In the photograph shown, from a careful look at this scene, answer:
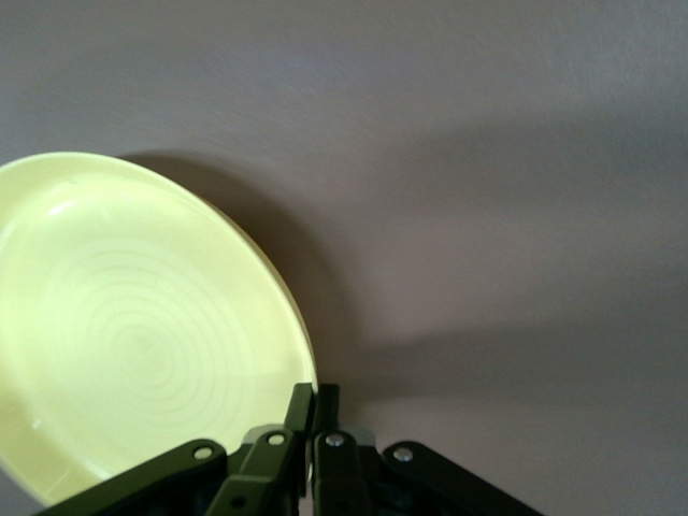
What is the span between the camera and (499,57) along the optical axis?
141 mm

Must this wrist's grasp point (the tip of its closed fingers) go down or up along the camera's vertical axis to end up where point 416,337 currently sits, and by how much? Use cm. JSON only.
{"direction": "up", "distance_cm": 2.8}

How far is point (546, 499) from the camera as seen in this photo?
0.593 feet

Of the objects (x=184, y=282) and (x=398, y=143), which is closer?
(x=398, y=143)

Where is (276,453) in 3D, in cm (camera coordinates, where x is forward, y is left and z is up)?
(11.2, 1.9, -5.2)

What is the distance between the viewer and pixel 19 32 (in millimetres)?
165

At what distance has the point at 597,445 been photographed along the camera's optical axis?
171 millimetres

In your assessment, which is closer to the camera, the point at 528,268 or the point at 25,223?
the point at 528,268

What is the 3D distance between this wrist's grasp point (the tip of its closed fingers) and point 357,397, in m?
0.024

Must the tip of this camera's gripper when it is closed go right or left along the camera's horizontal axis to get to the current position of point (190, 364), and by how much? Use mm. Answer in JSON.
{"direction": "left", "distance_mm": 60}

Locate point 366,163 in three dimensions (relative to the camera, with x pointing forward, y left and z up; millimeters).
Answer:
(157, -7, 36)

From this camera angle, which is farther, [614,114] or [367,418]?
[367,418]

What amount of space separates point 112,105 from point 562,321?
198mm

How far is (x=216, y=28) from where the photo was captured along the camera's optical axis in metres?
0.153

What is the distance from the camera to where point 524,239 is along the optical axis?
15.5 cm

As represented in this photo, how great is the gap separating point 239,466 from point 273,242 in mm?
86

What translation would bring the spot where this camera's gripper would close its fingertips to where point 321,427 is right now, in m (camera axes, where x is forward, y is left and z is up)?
(-0.037, -0.003, 0.008)

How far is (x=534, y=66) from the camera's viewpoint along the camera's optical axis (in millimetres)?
140

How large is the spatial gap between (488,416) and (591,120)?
0.398 feet

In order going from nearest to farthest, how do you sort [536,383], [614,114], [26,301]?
1. [614,114]
2. [536,383]
3. [26,301]

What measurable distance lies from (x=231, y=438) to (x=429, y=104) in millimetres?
168

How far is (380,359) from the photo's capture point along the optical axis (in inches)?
6.92

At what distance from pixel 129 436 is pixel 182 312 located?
81mm

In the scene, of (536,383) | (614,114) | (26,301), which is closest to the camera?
(614,114)

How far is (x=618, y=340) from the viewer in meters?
0.159

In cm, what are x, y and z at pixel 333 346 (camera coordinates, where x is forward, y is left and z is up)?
(17.8, 0.6, -3.7)

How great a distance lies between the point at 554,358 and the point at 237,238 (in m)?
0.132
